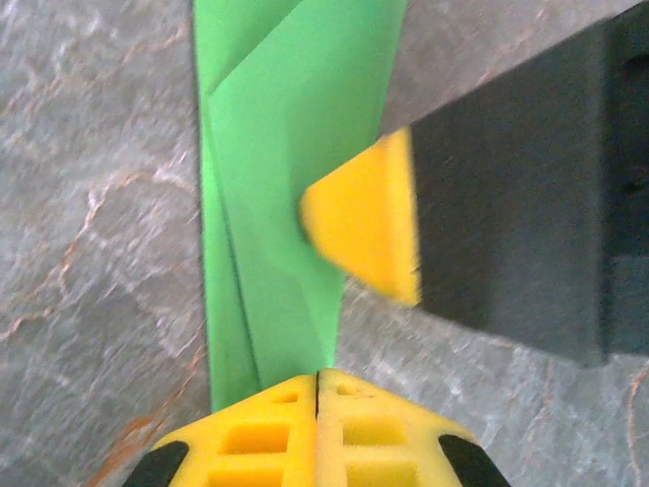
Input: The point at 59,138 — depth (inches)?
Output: 3.3 inches.
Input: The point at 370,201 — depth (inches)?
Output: 3.1 inches.
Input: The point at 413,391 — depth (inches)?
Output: 4.7 inches.
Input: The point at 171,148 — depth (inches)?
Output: 3.7 inches.
